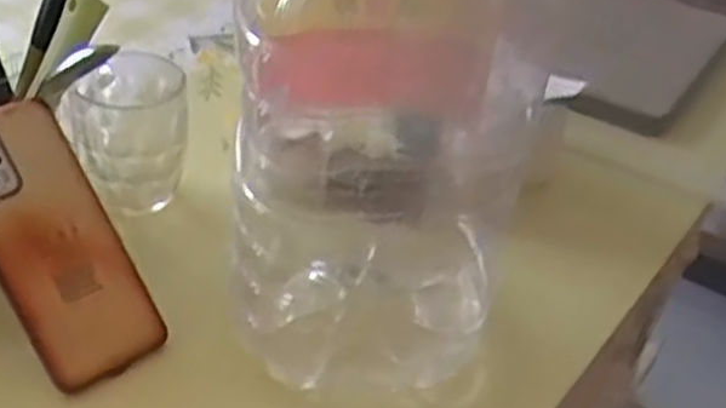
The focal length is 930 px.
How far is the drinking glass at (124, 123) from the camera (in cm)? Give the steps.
Opposite edges: (124, 50), (124, 216)
True size ≈ 11.5 cm
Size in pixels = 216 − 50 = 166 px
Distance from the camera = focal length × true size / size in pixels = 930 × 11.5 / 166 = 64.4 cm
